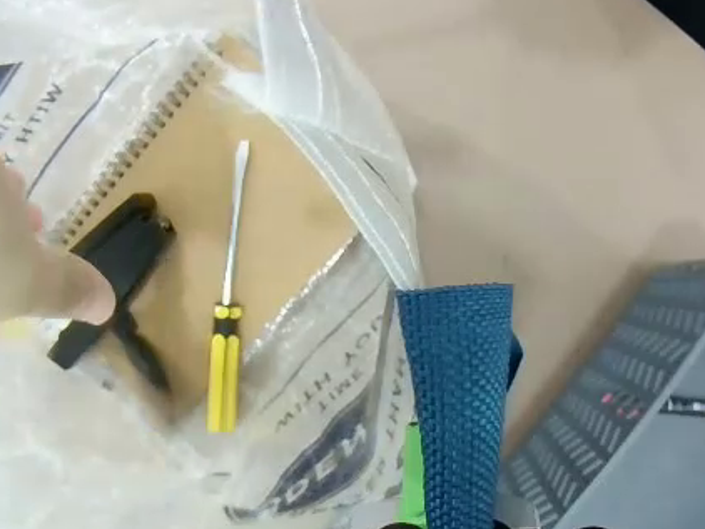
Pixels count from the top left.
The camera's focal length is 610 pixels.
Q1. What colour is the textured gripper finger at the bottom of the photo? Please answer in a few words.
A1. Dark blue.

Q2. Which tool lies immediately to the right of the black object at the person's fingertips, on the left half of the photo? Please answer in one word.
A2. Screwdriver

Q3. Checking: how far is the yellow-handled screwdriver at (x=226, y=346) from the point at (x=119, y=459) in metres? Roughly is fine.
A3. 0.13m

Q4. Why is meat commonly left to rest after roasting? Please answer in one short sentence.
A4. Resting helps the meat retain its juices when it is carved.

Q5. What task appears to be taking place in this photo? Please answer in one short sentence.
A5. A person's hand appears to be handling a black object among items lying on a clear plastic bag.

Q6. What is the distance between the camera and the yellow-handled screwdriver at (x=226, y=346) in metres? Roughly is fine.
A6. The camera is 0.35m from the yellow-handled screwdriver at (x=226, y=346).

